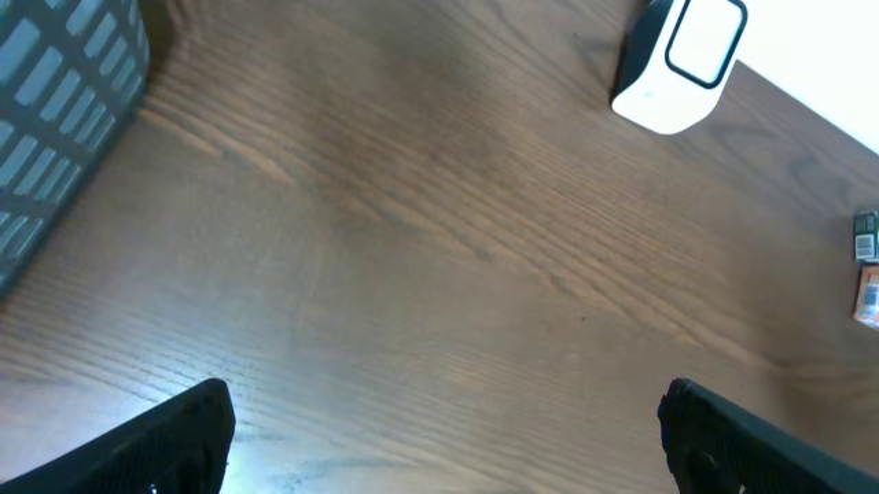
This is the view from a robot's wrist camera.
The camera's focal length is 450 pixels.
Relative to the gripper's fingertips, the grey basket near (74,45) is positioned 6.5in to the left, 2.6in up and 5.9in forward.
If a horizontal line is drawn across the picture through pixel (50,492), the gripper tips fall above it.
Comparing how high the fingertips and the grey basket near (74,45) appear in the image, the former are lower.
